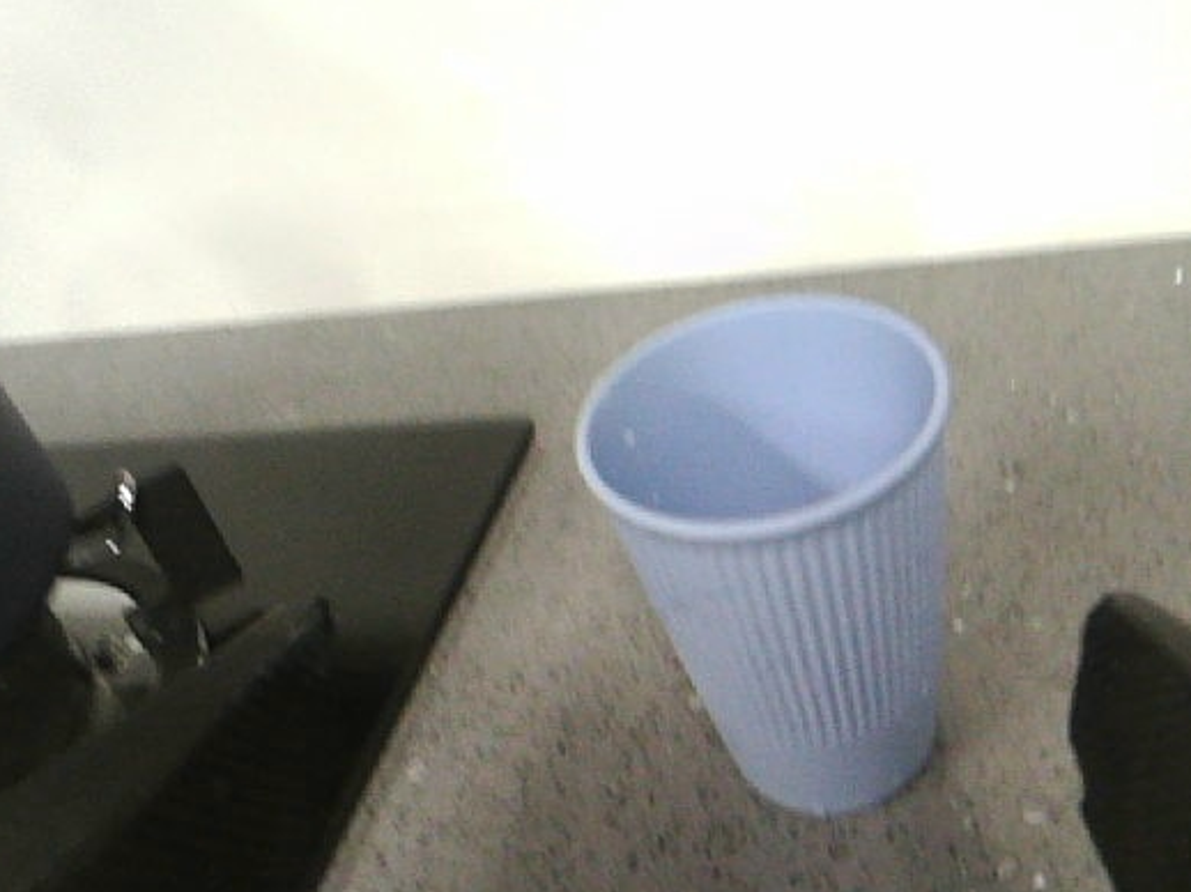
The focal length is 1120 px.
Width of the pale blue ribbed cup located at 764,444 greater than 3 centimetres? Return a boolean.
true

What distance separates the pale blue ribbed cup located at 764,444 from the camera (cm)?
Close to 28.9 centimetres.

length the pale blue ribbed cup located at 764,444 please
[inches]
4.7 inches, roughly.

